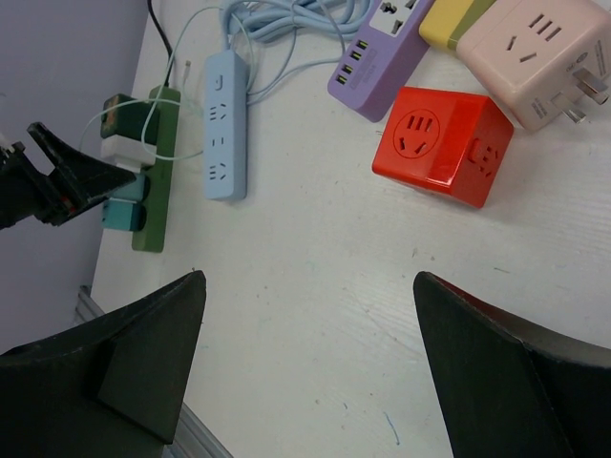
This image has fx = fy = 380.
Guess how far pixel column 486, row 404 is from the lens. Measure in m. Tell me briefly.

The estimated depth of pixel column 486, row 404 from the camera is 0.086 meters.

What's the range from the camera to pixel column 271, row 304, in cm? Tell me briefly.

From where the picture was taken, pixel column 271, row 304 is about 38.4 centimeters away.

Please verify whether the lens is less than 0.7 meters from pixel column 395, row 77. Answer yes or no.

Yes.

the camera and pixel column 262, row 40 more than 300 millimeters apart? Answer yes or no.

Yes.

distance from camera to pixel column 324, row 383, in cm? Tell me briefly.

Measured from the camera, pixel column 324, row 383 is 32.9 centimeters away.

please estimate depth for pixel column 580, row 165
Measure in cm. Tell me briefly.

The camera is separated from pixel column 580, row 165 by 22.0 centimeters.

